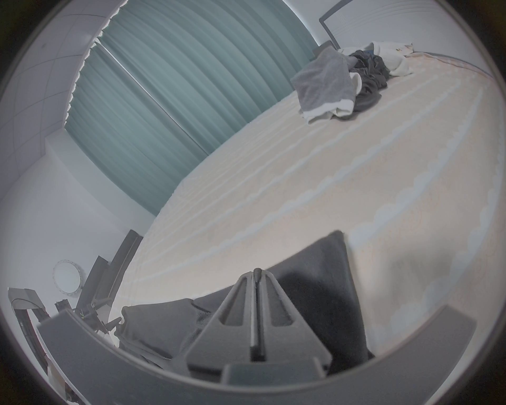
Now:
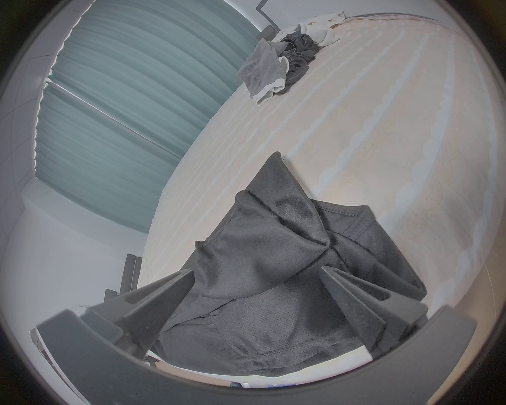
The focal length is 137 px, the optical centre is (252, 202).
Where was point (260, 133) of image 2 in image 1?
[308, 168]
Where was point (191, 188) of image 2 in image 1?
[204, 200]
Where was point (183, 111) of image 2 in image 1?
[222, 108]
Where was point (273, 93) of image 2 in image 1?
[332, 116]
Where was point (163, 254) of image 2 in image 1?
[155, 262]
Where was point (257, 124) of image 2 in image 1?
[305, 152]
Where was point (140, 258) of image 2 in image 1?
[141, 237]
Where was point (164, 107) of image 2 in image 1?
[204, 100]
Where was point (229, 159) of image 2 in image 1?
[255, 189]
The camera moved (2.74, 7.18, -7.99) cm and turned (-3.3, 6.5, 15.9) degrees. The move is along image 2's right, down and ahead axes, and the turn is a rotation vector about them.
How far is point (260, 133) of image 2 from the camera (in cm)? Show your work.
In image 1: (308, 168)
Lens distortion: too large to triangulate
Estimated depth: about 28.2 cm
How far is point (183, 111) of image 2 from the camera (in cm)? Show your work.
In image 1: (222, 108)
Lens distortion: too large to triangulate
Estimated depth: about 120.6 cm
